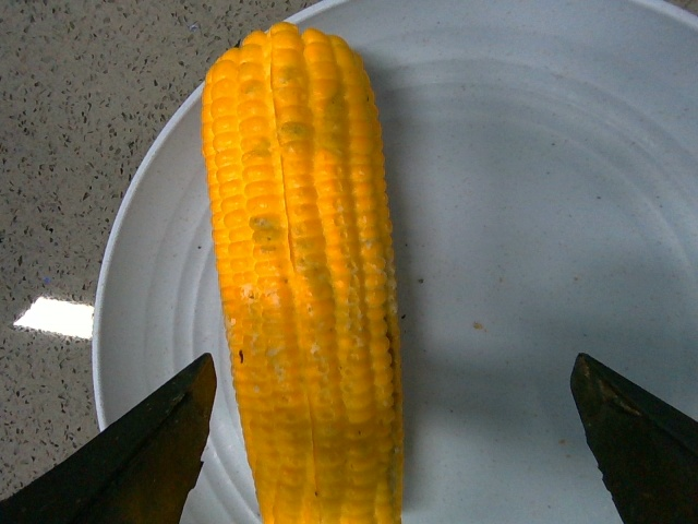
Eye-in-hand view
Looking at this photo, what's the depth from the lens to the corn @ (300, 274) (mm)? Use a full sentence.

The corn @ (300, 274) is at a depth of 103 mm.

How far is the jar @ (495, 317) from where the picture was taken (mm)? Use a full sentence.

I can't answer that: there isn't a jar in the photo.

